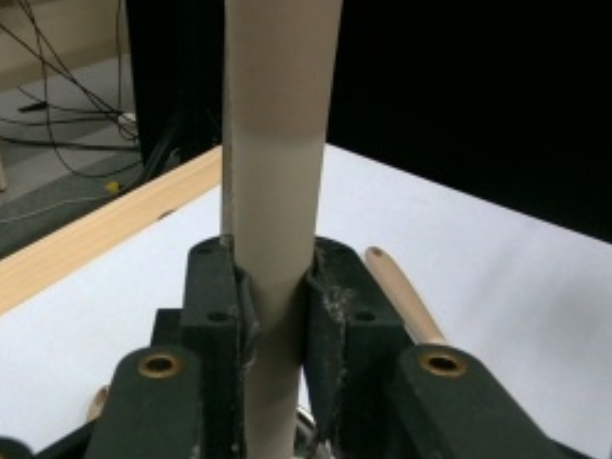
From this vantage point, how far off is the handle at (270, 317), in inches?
3.8 in.
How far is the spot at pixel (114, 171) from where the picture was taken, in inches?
Roughly 72.7 in.
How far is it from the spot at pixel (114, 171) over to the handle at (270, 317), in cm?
I'd say 188.9 cm.
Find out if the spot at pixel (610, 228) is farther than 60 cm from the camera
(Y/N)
Y
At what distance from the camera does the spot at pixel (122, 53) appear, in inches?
Its depth is about 71.8 in.
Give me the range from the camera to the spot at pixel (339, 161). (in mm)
Its depth is about 657 mm.
